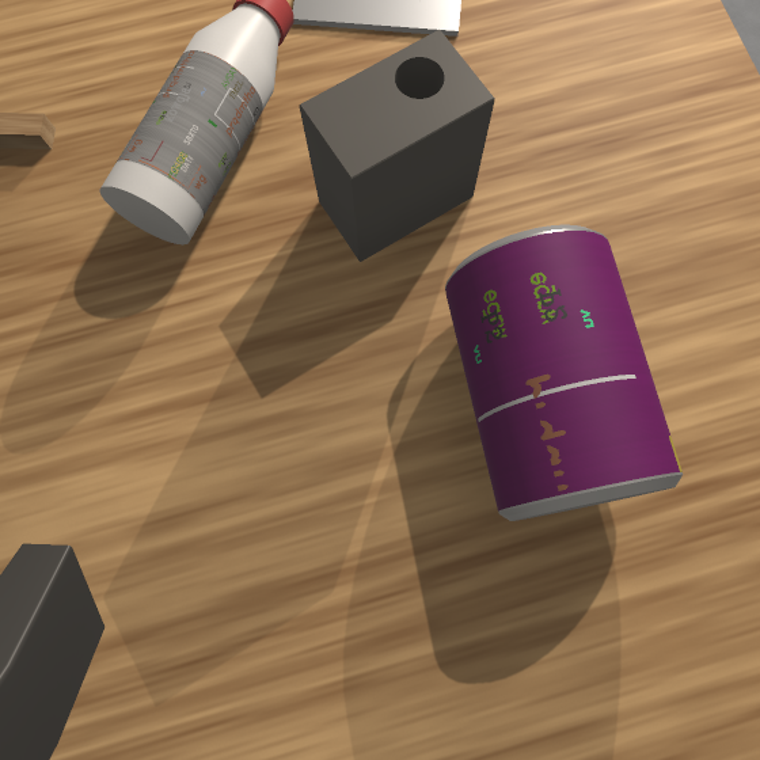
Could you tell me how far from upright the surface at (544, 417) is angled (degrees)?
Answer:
62
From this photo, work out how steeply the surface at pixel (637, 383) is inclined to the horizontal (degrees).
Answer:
35
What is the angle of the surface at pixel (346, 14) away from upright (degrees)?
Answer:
90
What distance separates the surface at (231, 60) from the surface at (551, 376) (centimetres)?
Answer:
21.9
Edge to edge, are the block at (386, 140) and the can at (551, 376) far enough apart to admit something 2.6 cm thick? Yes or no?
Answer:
yes
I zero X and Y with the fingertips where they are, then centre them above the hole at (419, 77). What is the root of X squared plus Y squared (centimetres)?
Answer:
20.1
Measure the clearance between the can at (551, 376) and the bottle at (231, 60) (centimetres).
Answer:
12.7
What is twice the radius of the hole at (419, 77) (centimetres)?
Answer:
2.1
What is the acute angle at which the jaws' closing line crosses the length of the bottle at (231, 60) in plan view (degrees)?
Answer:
68
